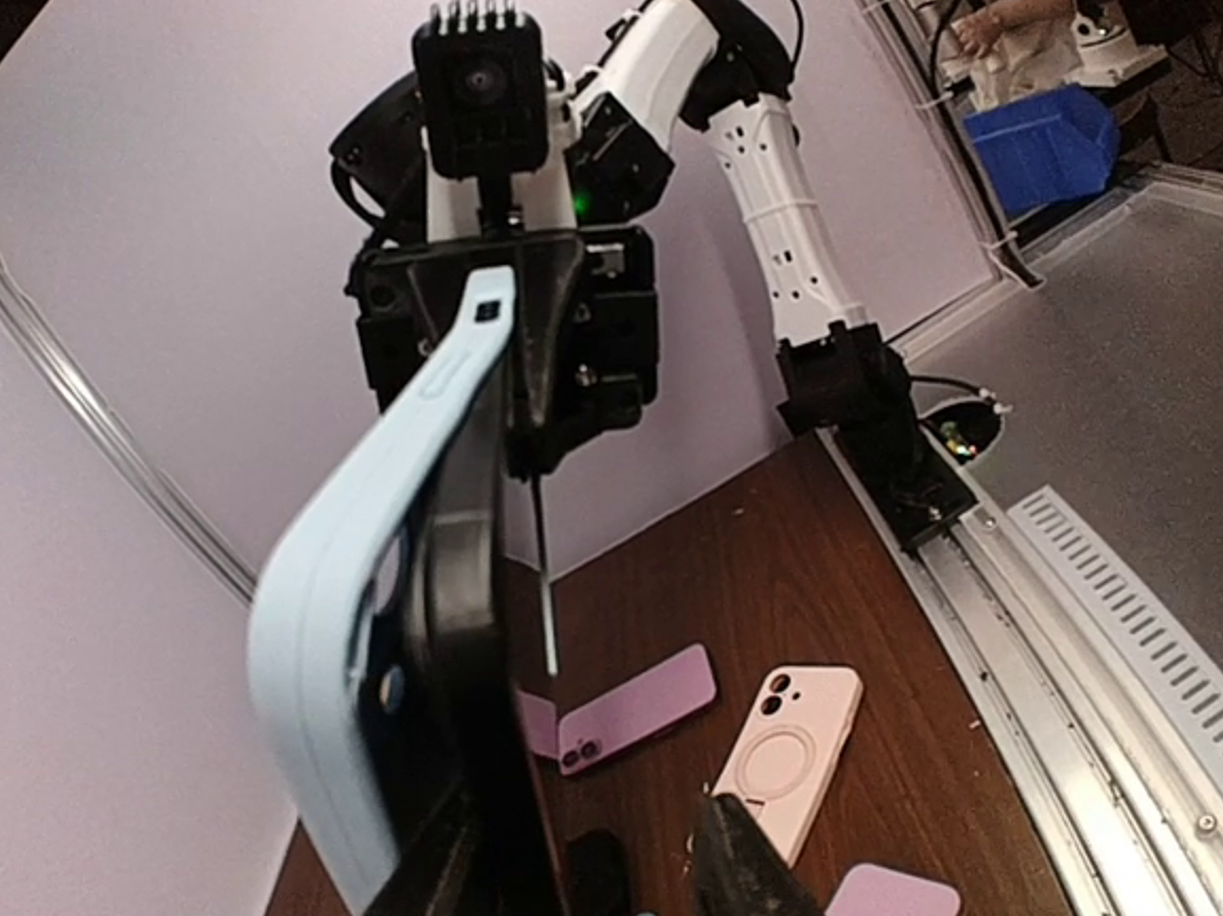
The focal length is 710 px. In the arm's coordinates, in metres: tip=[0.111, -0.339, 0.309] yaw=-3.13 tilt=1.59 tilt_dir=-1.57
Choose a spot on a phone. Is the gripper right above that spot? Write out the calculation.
Phone: at (783, 762)
Spot straight below the gripper: below the picture
Gap right in the picture ≈ -0.053 m
Gap up in the picture ≈ 0.239 m
Picture right, in the arm's axes = (cos(yaw), sin(yaw)) = (cos(-3.13), sin(-3.13)) = (-1.000, -0.012)
Picture up, in the arm's axes = (-sin(yaw), cos(yaw)) = (0.012, -1.000)
Move = gap right × picture right + gap up × picture up = -0.053 × (-1.000, -0.012) + 0.239 × (0.012, -1.000) = (0.056, -0.238) m
Target = tip + move = (0.111, -0.339) + (0.056, -0.238) = (0.167, -0.577) m
Length of the move = √(0.056² + (-0.238)²) = 0.244 m
Lined up (within 0.02 m)? 0.244 ≥ 0.02, so no
